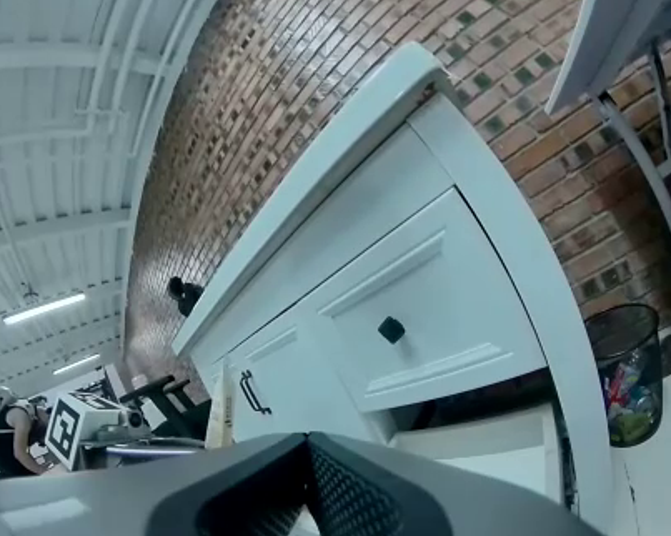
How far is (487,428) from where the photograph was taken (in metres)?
0.292

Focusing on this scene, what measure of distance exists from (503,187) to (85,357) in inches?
211.80

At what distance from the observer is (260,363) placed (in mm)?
523

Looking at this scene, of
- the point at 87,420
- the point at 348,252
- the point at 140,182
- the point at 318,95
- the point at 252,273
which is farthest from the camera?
the point at 140,182

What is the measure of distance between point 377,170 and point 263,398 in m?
0.549

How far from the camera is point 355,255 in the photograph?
342 mm

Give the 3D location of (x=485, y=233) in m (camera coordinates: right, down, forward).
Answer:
(0.155, -0.039, 0.248)

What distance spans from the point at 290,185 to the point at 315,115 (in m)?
0.692

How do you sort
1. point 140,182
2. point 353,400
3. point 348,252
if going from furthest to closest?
point 140,182, point 353,400, point 348,252

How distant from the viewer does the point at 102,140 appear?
1.639 meters

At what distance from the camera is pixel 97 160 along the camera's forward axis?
1758 millimetres

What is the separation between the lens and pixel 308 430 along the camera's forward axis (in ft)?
1.526

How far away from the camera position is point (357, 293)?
34.6 centimetres

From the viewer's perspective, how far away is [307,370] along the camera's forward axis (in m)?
0.437

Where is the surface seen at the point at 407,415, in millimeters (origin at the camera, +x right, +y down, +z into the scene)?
(149, 286, 439)

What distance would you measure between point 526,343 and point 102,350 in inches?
209.94

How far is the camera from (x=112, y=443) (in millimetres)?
148

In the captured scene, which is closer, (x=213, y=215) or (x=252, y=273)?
(x=252, y=273)

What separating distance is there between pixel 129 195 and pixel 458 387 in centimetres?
338.8

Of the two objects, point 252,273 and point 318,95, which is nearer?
point 252,273

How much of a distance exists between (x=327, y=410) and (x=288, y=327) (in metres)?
0.177

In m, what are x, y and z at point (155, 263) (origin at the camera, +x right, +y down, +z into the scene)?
(-1.717, -0.093, 2.083)
